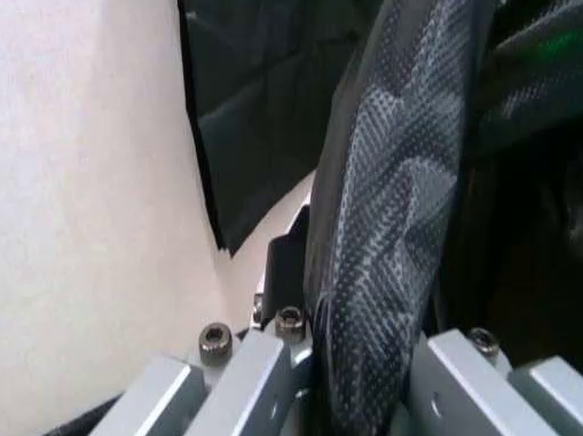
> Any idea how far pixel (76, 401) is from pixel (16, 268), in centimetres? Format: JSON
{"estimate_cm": 15.5}
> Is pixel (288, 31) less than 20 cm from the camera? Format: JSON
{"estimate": false}
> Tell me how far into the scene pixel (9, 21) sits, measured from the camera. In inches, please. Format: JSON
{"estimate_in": 10.9}
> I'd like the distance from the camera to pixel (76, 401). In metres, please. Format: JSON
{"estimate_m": 0.431}
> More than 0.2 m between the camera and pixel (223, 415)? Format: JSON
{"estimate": false}
